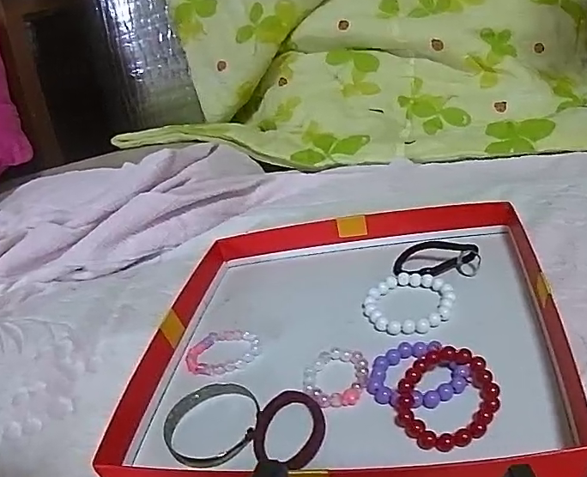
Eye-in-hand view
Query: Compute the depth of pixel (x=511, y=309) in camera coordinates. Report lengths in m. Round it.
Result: 0.33 metres
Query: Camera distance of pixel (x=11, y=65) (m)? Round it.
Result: 0.87 metres
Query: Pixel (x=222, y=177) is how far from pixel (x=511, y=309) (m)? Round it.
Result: 0.44 metres
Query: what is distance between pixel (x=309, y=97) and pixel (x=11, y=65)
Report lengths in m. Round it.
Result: 0.58 metres
